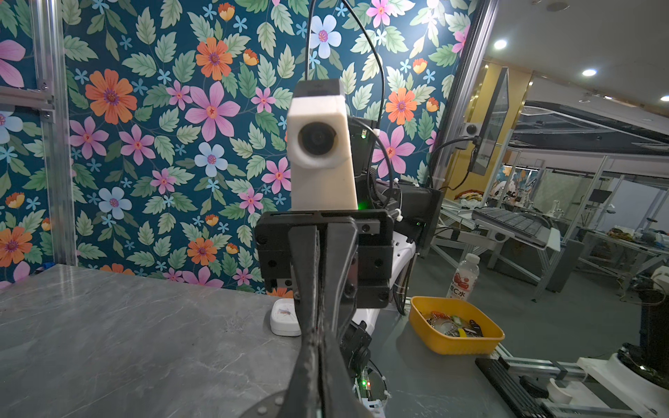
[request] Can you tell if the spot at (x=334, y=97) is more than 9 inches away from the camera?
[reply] no
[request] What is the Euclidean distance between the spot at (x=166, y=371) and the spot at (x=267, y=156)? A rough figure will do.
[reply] About 20 inches, straight-line.
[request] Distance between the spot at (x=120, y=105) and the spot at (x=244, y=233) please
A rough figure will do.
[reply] 18 inches
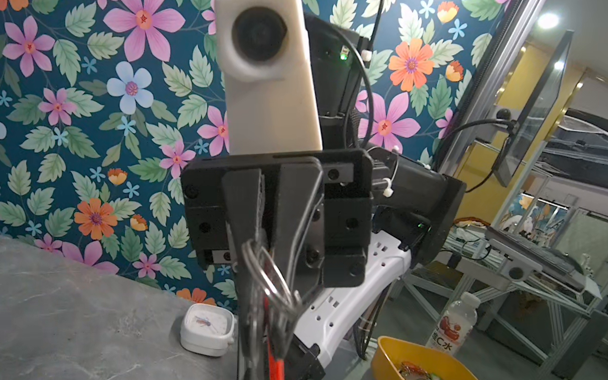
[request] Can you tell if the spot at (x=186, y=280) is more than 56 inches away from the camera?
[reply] no
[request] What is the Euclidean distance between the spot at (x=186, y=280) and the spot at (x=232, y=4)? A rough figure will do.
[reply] About 28 inches, straight-line.
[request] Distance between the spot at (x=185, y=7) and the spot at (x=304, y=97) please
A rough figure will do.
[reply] 22 inches
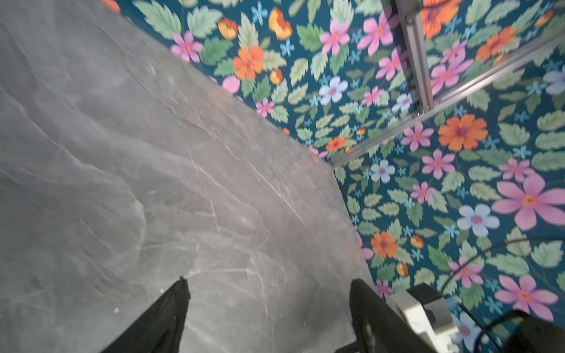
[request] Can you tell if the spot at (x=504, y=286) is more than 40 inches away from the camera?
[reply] no
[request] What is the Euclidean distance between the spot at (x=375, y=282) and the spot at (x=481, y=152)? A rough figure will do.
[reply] About 21 inches, straight-line.
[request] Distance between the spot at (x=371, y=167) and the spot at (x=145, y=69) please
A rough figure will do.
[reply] 32 inches
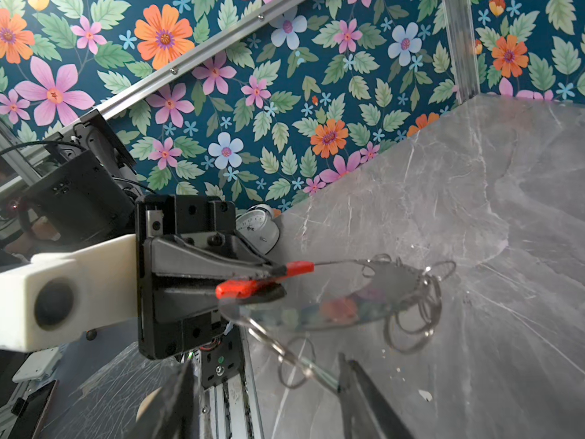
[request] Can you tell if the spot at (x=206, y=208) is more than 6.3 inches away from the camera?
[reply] yes
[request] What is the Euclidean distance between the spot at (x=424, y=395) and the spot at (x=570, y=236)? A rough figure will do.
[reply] About 11 inches, straight-line.
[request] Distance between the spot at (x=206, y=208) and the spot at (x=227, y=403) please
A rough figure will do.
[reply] 13 inches
